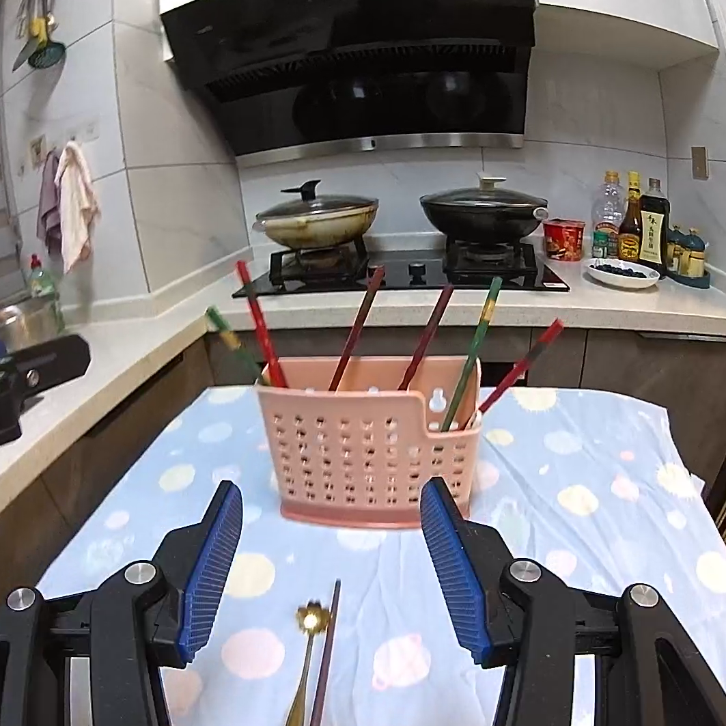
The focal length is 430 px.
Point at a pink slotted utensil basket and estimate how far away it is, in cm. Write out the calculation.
Position in the image: (356, 452)
Opposite edges: (268, 442), (478, 442)
Size in pixels = 478 - 268 = 210 px
Actual size ≈ 17.7 cm
Distance from the camera = focal length * actual size / size in pixels = 430 * 17.7 / 210 = 36.2 cm
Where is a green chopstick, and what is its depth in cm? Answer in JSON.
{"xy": [497, 283], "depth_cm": 33.6}
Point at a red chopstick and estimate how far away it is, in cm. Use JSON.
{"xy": [243, 273], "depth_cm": 35.9}
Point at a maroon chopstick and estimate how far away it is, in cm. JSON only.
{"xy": [554, 329], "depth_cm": 26.9}
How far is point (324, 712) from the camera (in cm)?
22.3
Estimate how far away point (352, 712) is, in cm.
22.1
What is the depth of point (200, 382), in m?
0.889
